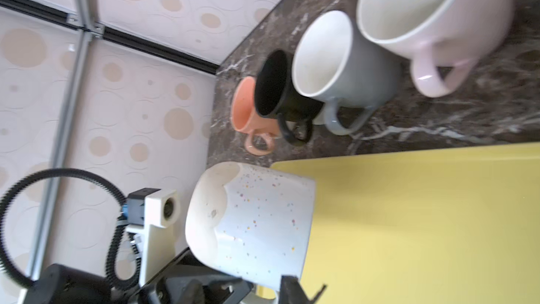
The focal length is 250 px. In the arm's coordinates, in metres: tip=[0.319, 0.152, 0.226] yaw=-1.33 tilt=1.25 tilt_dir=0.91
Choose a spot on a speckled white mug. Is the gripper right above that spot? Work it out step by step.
Speckled white mug: at (248, 221)
Going straight down, the gripper lands at: (486, 269)
Gap right in the image ≈ -0.068 m
Gap up in the image ≈ 0.032 m
Image right, in the arm's axes = (cos(yaw), sin(yaw)) = (cos(-1.33), sin(-1.33)) = (0.238, -0.971)
Image up, in the arm's axes = (-sin(yaw), cos(yaw)) = (0.971, 0.238)
Move = gap right × image right + gap up × image up = -0.068 × (0.238, -0.971) + 0.032 × (0.971, 0.238) = (0.015, 0.074) m
Target = tip + move = (0.319, 0.152) + (0.015, 0.074) = (0.334, 0.226) m
Distance to move = √(0.015² + 0.074²) = 0.076 m
Lined up (within 0.02 m)? 0.076 ≥ 0.02, so no
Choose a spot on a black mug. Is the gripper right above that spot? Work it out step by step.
Black mug: at (280, 104)
Going straight down, the gripper lands at: (486, 269)
Gap right in the image ≈ -0.119 m
Gap up in the image ≈ 0.172 m
Image right, in the arm's axes = (cos(yaw), sin(yaw)) = (cos(-1.33), sin(-1.33)) = (0.238, -0.971)
Image up, in the arm's axes = (-sin(yaw), cos(yaw)) = (0.971, 0.238)
Move = gap right × image right + gap up × image up = -0.119 × (0.238, -0.971) + 0.172 × (0.971, 0.238) = (0.139, 0.156) m
Target = tip + move = (0.319, 0.152) + (0.139, 0.156) = (0.458, 0.308) m
Distance to move = √(0.139² + 0.156²) = 0.209 m
Lined up (within 0.02 m)? 0.209 ≥ 0.02, so no
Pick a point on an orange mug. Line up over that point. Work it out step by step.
Orange mug: at (248, 123)
Going straight down, the gripper lands at: (486, 269)
Gap right in the image ≈ -0.214 m
Gap up in the image ≈ 0.193 m
Image right, in the arm's axes = (cos(yaw), sin(yaw)) = (cos(-1.33), sin(-1.33)) = (0.238, -0.971)
Image up, in the arm's axes = (-sin(yaw), cos(yaw)) = (0.971, 0.238)
Move = gap right × image right + gap up × image up = -0.214 × (0.238, -0.971) + 0.193 × (0.971, 0.238) = (0.136, 0.254) m
Target = tip + move = (0.319, 0.152) + (0.136, 0.254) = (0.455, 0.406) m
Distance to move = √(0.136² + 0.254²) = 0.288 m
Lined up to begin with (within 0.02 m)? 0.288 ≥ 0.02, so no
